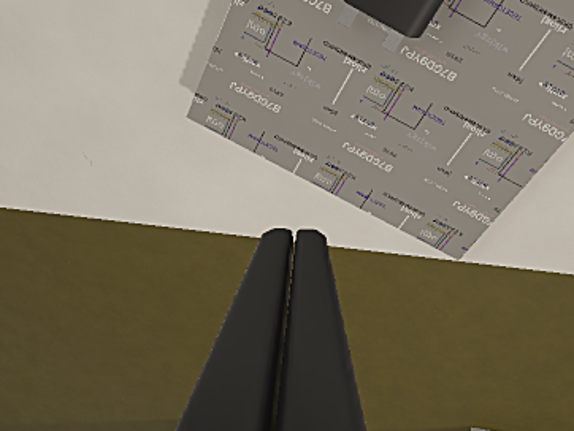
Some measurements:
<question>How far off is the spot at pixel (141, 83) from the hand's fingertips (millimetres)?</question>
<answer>About 264mm</answer>
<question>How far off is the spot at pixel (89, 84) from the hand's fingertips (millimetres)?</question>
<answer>About 287mm</answer>
